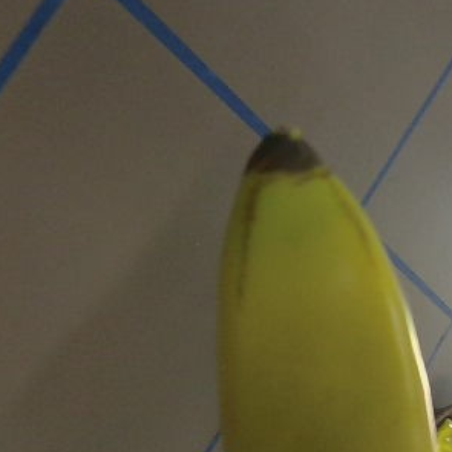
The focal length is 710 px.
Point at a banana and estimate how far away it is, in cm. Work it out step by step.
Pixel: (328, 435)
Endpoints: (220, 361), (414, 334)
Span in pixels = sqrt((414 - 220)^2 + (361 - 334)^2) = 196 px
True span: about 3.5 cm
Depth = focal length * true span / span in pixels = 710 * 3.5 / 196 = 12.7 cm
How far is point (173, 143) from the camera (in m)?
0.484
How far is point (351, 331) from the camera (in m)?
0.120
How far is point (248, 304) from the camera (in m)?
0.125
